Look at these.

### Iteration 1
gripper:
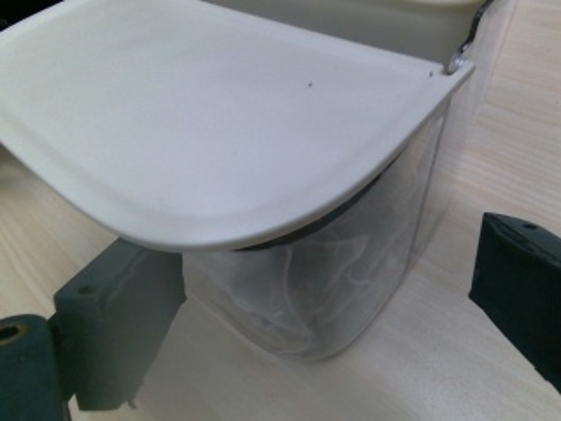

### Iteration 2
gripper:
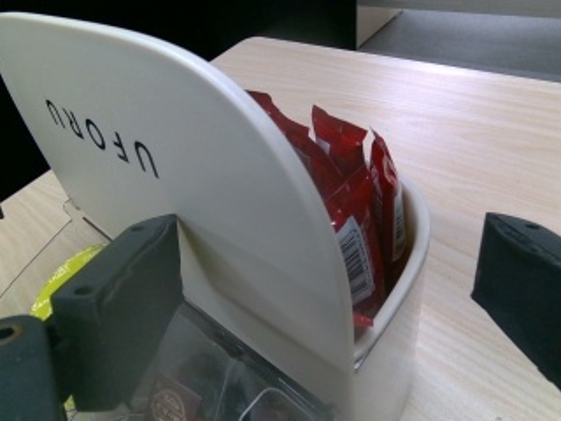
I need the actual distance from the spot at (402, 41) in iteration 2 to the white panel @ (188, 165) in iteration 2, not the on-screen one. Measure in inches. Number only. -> 75.4
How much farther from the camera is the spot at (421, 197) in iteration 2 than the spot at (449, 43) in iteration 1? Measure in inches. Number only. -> 0.9
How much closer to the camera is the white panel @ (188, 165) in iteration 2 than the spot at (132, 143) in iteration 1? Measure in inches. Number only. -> 1.0
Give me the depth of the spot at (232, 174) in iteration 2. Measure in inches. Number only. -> 3.1
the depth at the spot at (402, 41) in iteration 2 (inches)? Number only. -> 68.4
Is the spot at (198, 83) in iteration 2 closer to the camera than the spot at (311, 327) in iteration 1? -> Yes.
